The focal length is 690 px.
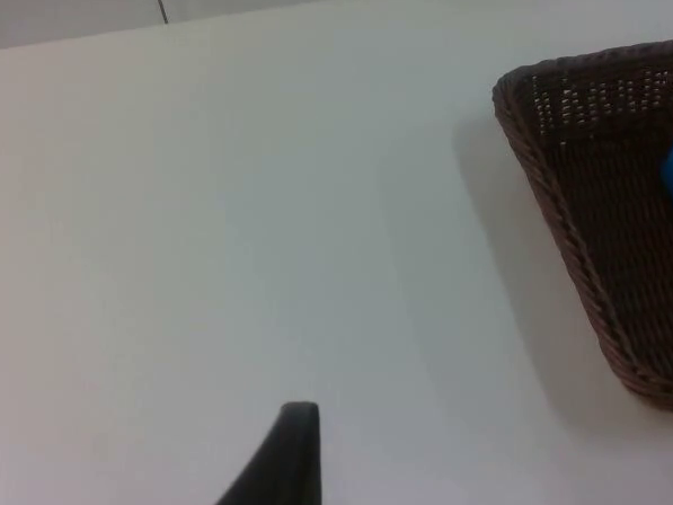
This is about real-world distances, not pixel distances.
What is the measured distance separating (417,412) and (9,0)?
0.54 m

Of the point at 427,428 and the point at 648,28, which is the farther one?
the point at 648,28

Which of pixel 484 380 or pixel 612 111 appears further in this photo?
pixel 612 111

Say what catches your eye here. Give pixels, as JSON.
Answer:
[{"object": "basket", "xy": [559, 235]}]

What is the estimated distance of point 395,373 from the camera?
14.75 inches

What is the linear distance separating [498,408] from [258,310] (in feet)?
0.49

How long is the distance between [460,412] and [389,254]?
122 millimetres

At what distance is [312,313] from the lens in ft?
1.34

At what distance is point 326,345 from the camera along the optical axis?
0.39 metres

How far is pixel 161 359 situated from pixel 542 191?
25.4 cm

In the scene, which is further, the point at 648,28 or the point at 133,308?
the point at 648,28

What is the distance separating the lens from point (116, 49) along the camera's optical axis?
2.098 feet

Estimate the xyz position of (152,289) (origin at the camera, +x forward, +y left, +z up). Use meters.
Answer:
(0.434, 0.115, -0.023)

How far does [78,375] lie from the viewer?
388 mm

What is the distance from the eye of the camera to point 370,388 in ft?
1.21

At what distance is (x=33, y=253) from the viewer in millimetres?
465

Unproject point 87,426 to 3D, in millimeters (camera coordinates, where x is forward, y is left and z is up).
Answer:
(364, 130, -91)

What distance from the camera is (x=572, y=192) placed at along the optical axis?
0.50 metres
